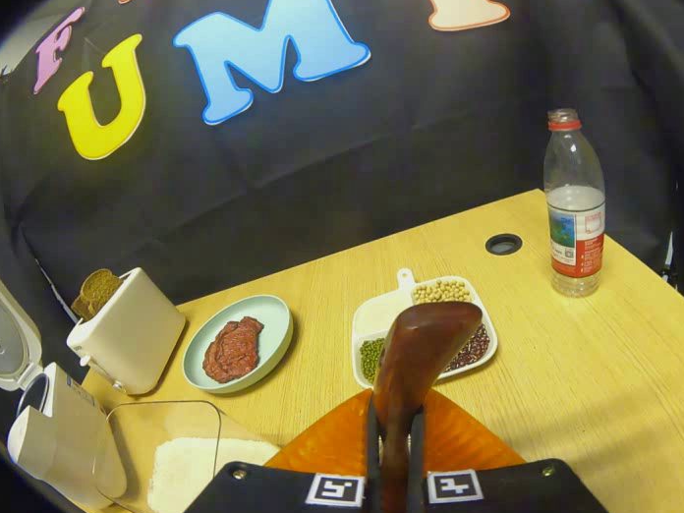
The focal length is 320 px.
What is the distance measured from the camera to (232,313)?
0.554m

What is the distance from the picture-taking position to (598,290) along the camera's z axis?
0.925ft

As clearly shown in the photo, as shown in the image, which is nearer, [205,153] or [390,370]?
[390,370]

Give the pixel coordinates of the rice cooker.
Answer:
(54, 432)

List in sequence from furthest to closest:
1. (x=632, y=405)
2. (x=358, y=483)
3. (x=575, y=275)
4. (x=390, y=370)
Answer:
(x=575, y=275)
(x=632, y=405)
(x=390, y=370)
(x=358, y=483)

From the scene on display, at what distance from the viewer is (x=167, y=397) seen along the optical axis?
1.414 feet

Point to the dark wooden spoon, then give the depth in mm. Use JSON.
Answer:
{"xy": [418, 339], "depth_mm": 87}

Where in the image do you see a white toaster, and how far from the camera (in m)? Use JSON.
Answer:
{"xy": [128, 329], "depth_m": 0.458}

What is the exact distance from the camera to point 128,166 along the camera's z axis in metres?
0.593

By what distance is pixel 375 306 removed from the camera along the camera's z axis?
1.401 ft

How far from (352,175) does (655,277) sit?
1.828 ft

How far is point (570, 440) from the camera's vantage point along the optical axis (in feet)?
0.549

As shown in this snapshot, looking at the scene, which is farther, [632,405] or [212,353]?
[212,353]

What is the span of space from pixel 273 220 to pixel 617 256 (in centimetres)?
63.4

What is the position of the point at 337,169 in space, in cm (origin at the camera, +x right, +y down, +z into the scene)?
(-1.2, -19.4, 60.6)

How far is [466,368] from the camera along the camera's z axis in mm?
277

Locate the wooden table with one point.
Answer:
[644,388]

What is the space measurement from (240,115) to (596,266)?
2.145 ft

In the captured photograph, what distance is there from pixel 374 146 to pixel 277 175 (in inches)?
8.04

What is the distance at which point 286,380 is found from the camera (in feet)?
1.261

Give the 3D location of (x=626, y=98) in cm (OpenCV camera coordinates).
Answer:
(53.1, -35.8, 34.7)

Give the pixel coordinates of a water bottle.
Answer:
[575, 201]
